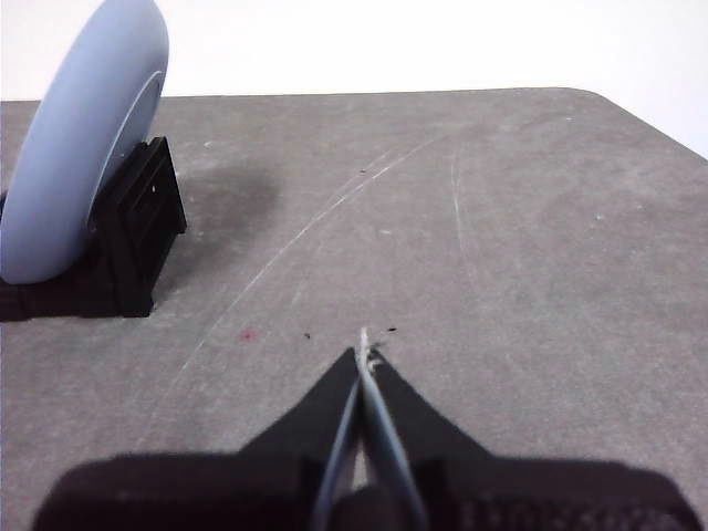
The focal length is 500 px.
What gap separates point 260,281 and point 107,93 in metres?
0.155

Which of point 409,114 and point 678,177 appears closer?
point 678,177

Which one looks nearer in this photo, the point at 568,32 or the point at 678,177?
the point at 678,177

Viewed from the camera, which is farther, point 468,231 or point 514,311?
point 468,231

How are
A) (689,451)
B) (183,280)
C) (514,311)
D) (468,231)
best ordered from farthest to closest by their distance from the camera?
(468,231) → (183,280) → (514,311) → (689,451)

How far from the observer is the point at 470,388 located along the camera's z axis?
0.275 m

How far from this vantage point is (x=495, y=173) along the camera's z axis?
514 millimetres

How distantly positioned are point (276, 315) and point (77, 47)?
18.0 cm

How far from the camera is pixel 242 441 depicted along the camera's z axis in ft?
0.805

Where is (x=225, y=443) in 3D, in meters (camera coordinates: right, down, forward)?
(-0.067, 0.088, 0.245)

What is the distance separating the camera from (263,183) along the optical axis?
490 millimetres

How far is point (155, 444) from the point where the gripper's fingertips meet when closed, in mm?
161

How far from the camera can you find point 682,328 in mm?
316

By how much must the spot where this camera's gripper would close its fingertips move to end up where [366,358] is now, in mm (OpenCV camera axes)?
(1, -3, -14)

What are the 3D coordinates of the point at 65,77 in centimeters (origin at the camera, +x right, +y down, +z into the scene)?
(-13.5, -8.5, 22.8)

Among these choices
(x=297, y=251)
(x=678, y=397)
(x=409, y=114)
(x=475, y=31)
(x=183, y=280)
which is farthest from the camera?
(x=475, y=31)

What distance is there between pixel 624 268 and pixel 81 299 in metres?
0.374

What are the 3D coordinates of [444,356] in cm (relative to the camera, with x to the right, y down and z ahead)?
(4.8, 5.5, 29.4)

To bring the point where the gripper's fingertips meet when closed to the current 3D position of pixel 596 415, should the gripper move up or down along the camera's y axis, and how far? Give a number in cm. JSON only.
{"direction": "down", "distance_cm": 5.3}

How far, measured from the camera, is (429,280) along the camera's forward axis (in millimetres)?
358

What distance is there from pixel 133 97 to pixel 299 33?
0.486 m

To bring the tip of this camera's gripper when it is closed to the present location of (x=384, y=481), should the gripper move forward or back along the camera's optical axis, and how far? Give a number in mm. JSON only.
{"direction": "back", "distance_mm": 40}

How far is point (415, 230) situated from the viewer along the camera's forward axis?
1.361 feet

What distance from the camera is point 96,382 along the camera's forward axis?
27.6cm

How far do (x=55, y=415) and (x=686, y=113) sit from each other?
924mm

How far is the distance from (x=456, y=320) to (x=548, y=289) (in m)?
0.076

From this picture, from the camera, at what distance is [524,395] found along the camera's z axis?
0.271 meters
